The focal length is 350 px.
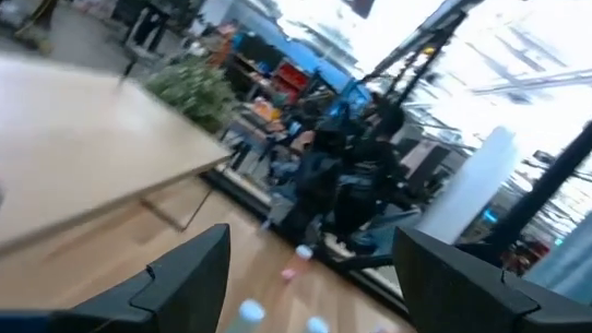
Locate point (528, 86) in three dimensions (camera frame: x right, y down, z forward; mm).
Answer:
(2608, -894, 4056)

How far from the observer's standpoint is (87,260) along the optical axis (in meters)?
0.370

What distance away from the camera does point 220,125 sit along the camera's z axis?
0.679 metres

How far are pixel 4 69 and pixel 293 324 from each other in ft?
1.463

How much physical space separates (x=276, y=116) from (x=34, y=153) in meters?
1.892

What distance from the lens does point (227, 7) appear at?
4.967 meters

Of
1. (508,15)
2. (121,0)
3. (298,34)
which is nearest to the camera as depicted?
(508,15)

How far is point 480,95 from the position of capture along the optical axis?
426.6 centimetres

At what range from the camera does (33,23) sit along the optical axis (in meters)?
3.662

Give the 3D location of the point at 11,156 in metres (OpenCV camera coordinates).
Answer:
(-0.169, -0.006, 0.204)

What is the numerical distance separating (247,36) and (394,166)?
4.626 metres

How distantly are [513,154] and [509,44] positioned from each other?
123.6 centimetres

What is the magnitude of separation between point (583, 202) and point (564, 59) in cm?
155.3

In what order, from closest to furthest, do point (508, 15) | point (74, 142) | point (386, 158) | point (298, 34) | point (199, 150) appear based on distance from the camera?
point (74, 142), point (199, 150), point (386, 158), point (508, 15), point (298, 34)

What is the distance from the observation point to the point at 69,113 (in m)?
0.300

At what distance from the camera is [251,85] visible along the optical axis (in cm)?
481.3

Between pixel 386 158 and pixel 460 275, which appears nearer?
pixel 460 275

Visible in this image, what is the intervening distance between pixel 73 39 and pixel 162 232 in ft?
15.793

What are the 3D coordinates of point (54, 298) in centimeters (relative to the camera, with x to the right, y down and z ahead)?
(-22.0, 12.0, 30.8)

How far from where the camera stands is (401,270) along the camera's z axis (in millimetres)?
99

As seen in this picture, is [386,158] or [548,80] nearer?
[386,158]

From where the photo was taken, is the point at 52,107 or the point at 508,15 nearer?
the point at 52,107

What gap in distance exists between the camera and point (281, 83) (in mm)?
4687
